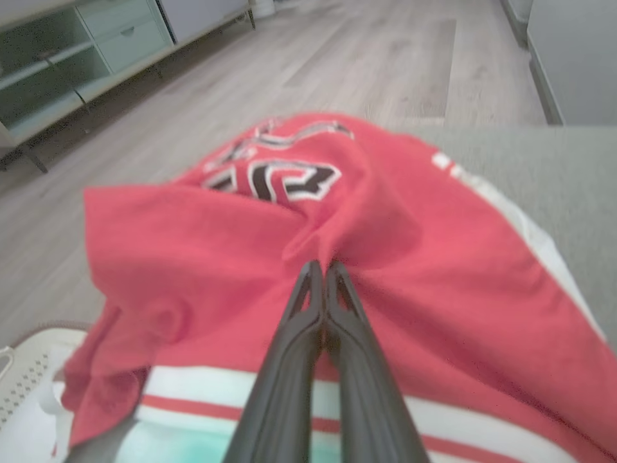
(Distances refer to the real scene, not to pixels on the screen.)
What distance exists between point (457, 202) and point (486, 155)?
146 mm

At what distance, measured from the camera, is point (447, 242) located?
0.361 feet

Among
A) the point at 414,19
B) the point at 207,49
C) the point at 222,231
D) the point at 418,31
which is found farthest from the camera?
the point at 207,49

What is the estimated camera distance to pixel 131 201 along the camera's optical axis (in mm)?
125

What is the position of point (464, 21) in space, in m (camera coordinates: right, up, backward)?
(0.860, 1.161, -1.712)

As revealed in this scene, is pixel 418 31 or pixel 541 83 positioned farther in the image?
pixel 418 31

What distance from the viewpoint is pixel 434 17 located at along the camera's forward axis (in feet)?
6.063

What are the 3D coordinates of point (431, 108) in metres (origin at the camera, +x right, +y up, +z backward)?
(0.421, 0.418, -1.071)

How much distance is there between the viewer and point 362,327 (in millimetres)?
72

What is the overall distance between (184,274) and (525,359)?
0.110m

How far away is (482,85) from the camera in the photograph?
1123 mm

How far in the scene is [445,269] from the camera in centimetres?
10.0

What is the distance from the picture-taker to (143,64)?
5.335ft

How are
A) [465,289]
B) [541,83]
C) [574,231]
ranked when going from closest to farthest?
[465,289], [574,231], [541,83]

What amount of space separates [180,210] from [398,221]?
8.1 centimetres

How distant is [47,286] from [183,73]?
1579 millimetres

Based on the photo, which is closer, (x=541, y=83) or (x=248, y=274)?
(x=248, y=274)

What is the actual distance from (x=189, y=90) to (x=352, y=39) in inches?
37.35

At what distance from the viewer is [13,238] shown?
989 mm

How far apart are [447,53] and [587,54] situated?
927 millimetres

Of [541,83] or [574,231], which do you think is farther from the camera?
[541,83]

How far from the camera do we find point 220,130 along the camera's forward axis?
125.6 cm

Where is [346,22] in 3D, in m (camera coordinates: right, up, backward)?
(0.254, 1.403, -2.135)
